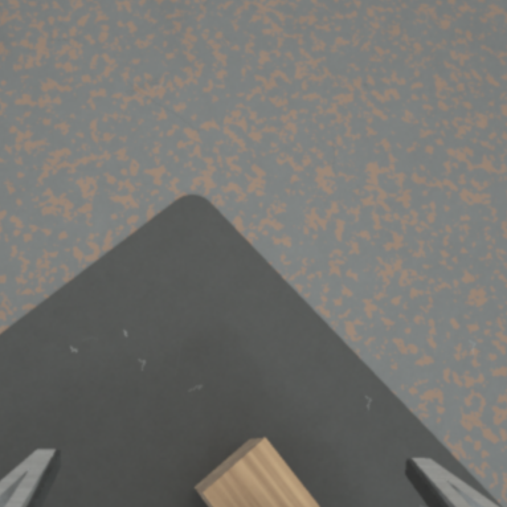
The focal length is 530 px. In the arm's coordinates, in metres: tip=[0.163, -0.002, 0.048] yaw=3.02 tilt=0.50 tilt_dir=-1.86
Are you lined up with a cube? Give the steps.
Cube: at (257, 499)
Spot straight below the gripper: (190, 457)
Offset right in the image ≈ 0.023 m
Offset up in the image ≈ -0.013 m
Image right, in the arm's axes = (cos(yaw), sin(yaw)) = (cos(3.02), sin(3.02)) = (-0.993, 0.121)
Image up, in the arm's axes = (-sin(yaw), cos(yaw)) = (-0.121, -0.993)
Move = offset right × image right + offset up × image up = 0.023 × (-0.993, 0.121) + (-0.013) × (-0.121, -0.993) = (-0.021, 0.016) m
Goal = tip + move = (0.163, -0.002) + (-0.021, 0.016) = (0.142, 0.014) m
Length of the move = √((-0.021)² + 0.016²) = 0.026 m
Lined up (within 0.02 m)? 0.026 ≥ 0.02, so no
